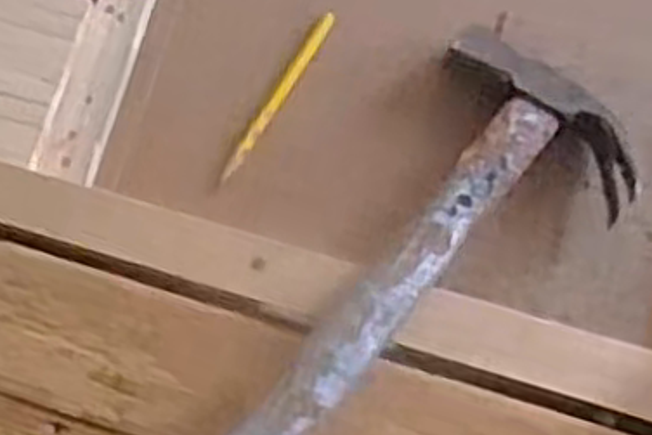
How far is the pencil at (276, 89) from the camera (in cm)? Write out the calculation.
Edges: (331, 12), (222, 181)
True span across the view ≈ 11.4 cm
Apparent span = √((331 − 222)² + (181 − 12)²) = 201 px
Focal length ≈ 1090 px
Distance = focal length × true span / apparent span = 1090 × 11.4 / 201 = 61.8 cm
